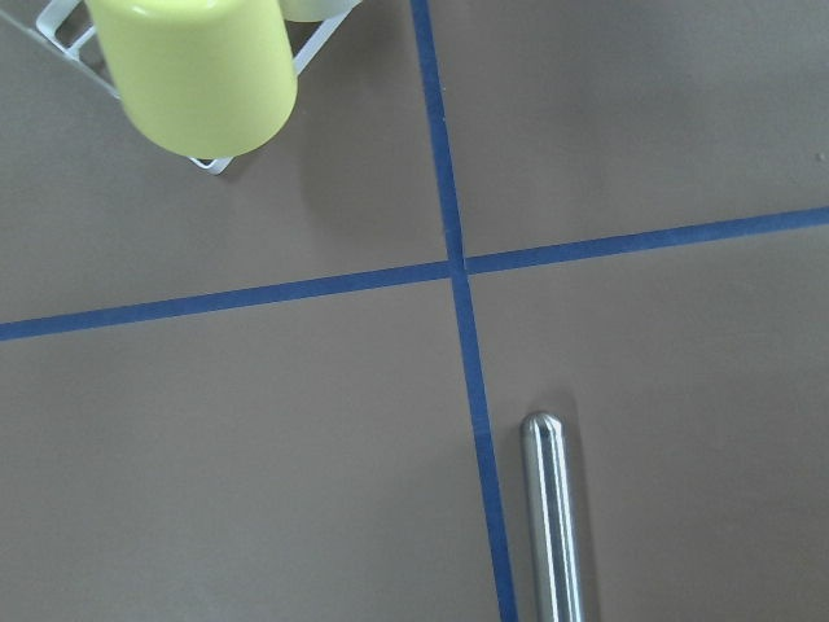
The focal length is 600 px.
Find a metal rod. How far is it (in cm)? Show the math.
Location: (557, 586)
Opposite edges: (530, 519), (571, 516)
Size in the image = √((571 − 530)² + (519 − 516)²) = 41 px
Real size ≈ 2.3 cm
Distance = focal length × real size ÷ size in the image = 600 × 2.3 ÷ 41 = 33.7 cm
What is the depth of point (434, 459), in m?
0.344
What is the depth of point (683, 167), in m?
0.342
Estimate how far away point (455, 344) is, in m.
0.343
